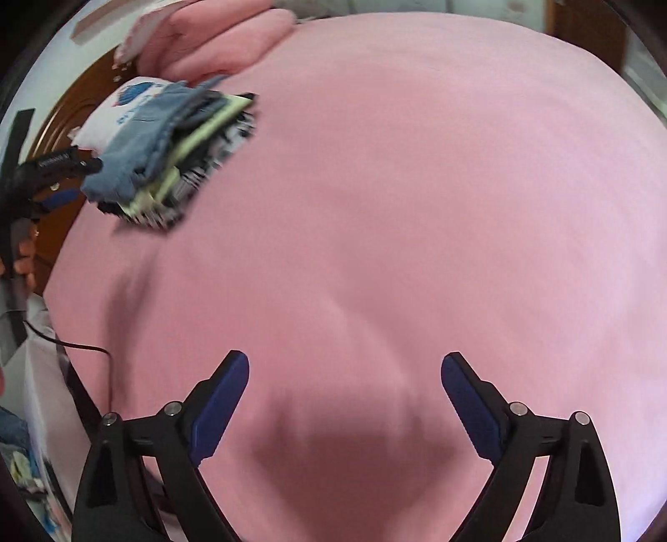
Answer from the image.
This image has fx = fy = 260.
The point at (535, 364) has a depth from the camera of 0.153 meters.
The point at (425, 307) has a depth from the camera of 0.190 meters.
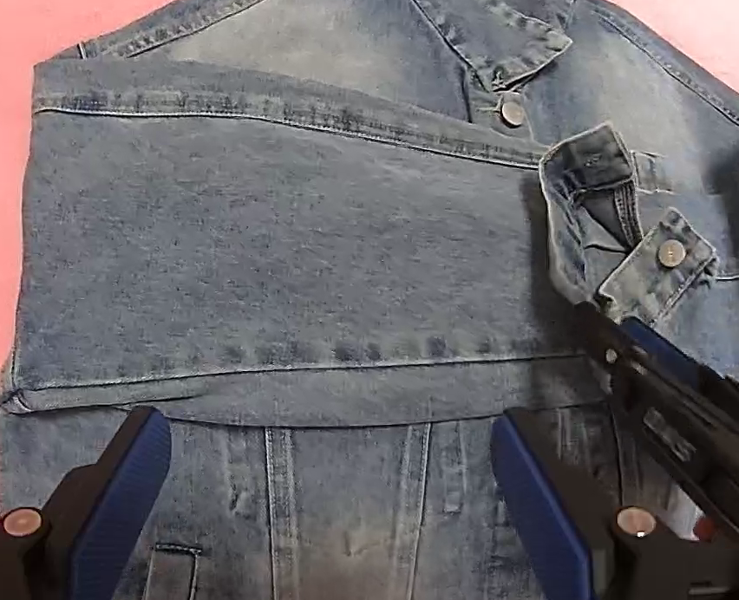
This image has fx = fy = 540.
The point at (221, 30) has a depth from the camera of 0.325 meters.
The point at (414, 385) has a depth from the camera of 0.290 meters.
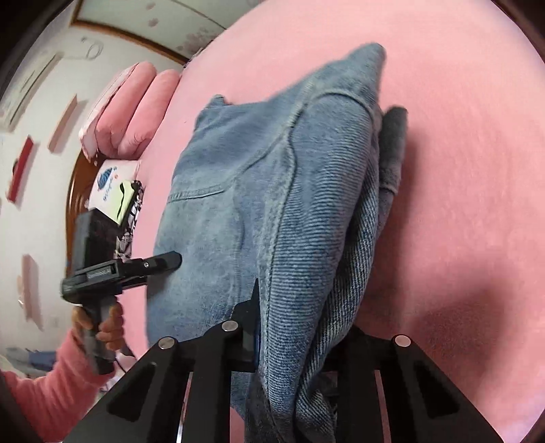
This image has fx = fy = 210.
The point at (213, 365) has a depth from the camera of 0.062 meters.
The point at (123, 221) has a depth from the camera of 0.646 meters.
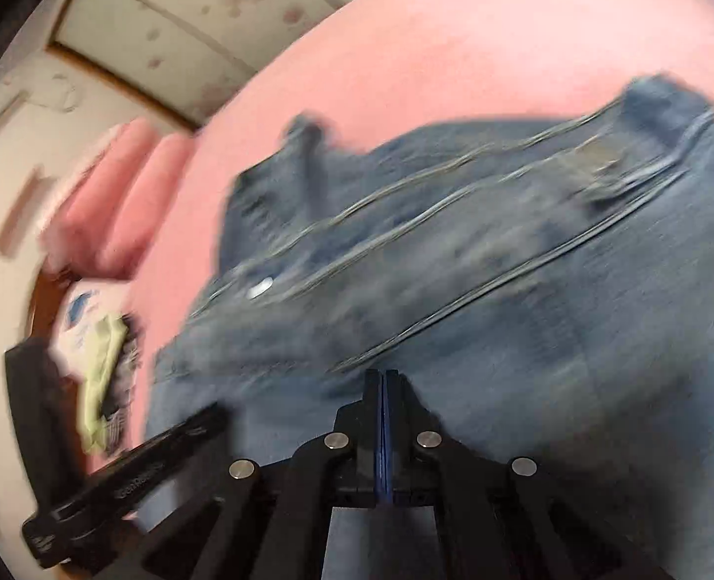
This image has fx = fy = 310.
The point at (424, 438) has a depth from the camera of 0.077 meters.
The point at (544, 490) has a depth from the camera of 0.051 meters.
